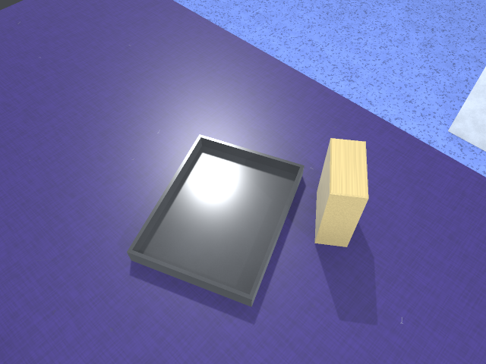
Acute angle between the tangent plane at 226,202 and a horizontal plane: 0°
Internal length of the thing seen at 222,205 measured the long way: 4 inches
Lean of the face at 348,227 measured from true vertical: 0°
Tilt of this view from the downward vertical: 36°
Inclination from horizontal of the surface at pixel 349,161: 0°
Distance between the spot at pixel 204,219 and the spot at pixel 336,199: 4 inches
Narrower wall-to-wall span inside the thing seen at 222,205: 3 inches
